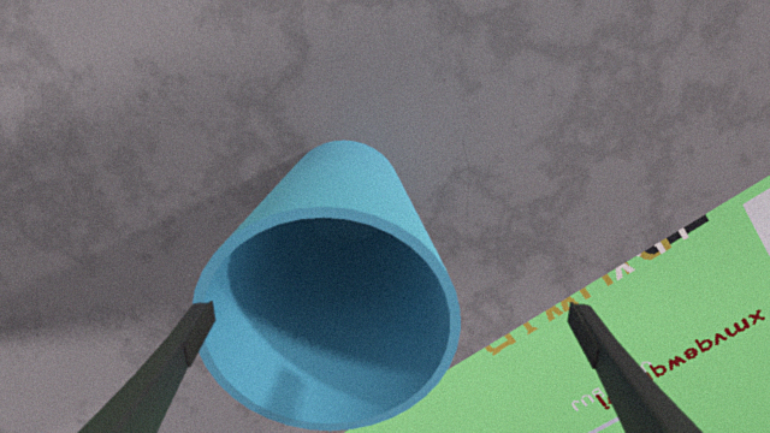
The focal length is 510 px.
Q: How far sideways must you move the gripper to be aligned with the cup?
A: left 2.4 cm
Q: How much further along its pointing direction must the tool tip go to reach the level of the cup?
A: 7.4 cm
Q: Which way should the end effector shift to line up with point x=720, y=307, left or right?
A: right
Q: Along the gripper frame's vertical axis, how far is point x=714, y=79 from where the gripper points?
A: up 3.7 cm
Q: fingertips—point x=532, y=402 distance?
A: 20.9 cm
